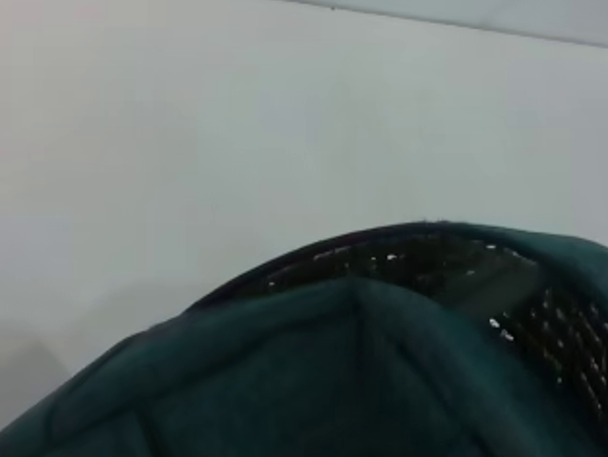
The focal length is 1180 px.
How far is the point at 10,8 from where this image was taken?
1.431 ft

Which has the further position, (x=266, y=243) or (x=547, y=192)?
(x=547, y=192)

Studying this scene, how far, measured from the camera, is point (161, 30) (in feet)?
1.620

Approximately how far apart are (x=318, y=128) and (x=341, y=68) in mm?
51

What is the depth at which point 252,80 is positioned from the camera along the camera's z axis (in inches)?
20.54

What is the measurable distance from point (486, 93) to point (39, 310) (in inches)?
14.64

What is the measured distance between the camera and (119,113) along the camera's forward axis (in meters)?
0.450

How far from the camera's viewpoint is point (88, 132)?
0.433 metres

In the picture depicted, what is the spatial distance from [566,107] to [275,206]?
0.322m

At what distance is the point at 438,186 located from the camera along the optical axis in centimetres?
59.0

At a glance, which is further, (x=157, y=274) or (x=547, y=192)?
(x=547, y=192)

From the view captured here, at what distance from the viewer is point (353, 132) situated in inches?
22.07

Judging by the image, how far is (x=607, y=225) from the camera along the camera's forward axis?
70.7 centimetres

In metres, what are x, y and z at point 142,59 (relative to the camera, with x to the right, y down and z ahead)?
(-0.064, -0.067, 0.476)

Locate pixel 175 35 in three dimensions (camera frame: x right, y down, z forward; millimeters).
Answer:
(-53, -80, 498)

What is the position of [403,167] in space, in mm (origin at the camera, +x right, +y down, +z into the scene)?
(48, -30, 576)

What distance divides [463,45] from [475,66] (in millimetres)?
14

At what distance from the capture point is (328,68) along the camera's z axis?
22.45 inches

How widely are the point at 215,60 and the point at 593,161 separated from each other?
0.319 metres

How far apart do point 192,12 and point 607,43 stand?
41.2 cm
